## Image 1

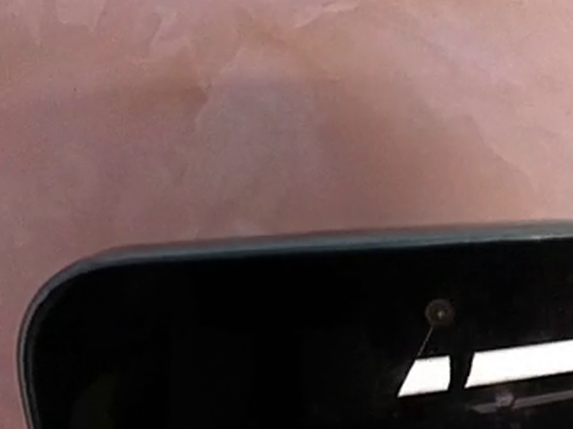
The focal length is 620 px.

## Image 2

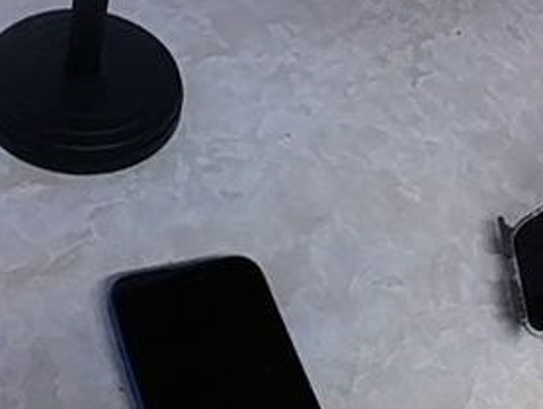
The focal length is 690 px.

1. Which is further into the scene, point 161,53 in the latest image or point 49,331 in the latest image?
point 161,53 in the latest image
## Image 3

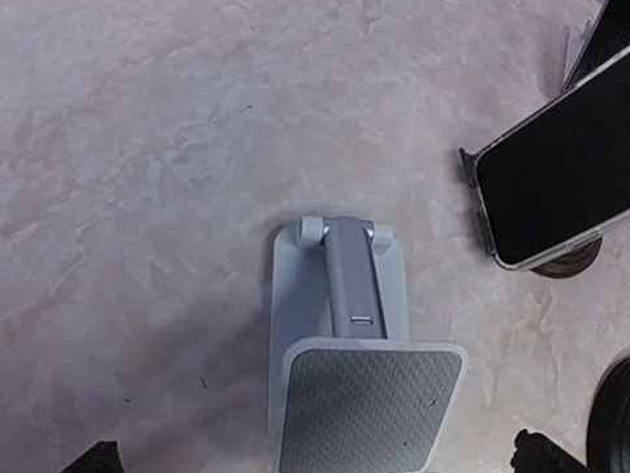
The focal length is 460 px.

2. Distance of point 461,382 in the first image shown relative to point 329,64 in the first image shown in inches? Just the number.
2.9
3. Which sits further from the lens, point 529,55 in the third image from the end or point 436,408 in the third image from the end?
point 529,55 in the third image from the end
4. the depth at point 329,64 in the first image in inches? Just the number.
4.6
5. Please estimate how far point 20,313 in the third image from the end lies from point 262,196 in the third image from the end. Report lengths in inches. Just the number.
2.0
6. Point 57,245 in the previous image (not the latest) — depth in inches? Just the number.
11.9
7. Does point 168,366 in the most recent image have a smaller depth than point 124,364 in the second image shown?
Yep.
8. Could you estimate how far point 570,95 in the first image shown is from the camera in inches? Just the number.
4.4
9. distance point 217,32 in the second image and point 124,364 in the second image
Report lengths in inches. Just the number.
9.1
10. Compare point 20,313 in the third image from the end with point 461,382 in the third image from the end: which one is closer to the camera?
point 461,382 in the third image from the end
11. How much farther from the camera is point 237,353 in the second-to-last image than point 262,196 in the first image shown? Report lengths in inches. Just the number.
6.8
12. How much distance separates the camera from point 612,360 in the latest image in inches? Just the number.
9.2
